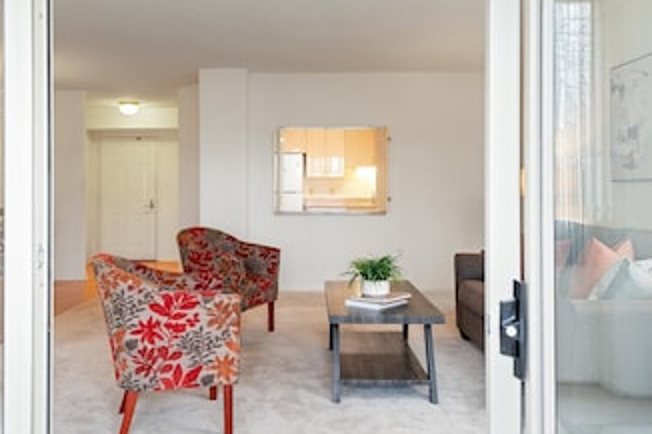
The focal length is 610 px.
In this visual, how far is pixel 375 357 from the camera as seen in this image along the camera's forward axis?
13.0 ft

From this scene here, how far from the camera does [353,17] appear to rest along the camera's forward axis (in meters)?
4.34

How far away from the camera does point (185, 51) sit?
531cm

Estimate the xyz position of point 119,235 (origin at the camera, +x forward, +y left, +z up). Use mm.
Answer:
(9379, 3239, -259)

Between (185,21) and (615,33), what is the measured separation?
3715 mm

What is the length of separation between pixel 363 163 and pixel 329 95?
892 mm

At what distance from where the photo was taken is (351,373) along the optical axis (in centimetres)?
363

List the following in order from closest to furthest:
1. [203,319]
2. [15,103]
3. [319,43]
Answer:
1. [15,103]
2. [203,319]
3. [319,43]

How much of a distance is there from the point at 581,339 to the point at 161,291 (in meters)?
2.04

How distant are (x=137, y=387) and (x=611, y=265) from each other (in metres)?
2.25

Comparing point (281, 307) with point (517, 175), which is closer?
point (517, 175)

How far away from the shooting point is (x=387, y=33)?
482 centimetres

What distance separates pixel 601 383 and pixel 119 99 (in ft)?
25.3

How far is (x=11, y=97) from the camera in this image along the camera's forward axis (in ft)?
3.78

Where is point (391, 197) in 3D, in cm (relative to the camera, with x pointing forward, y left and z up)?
(662, -69, 24)

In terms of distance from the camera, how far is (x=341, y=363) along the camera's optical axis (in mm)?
3802

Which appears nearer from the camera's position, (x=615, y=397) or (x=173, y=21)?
(x=615, y=397)

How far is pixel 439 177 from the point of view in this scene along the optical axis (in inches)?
261

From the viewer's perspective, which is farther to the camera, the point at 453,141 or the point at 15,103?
the point at 453,141

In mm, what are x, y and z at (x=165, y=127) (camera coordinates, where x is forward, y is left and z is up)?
(8868, 2410, 1357)

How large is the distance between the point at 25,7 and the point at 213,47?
420 cm

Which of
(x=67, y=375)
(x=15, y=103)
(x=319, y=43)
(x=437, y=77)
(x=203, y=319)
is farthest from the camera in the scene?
(x=437, y=77)

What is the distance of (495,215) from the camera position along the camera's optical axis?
118 centimetres
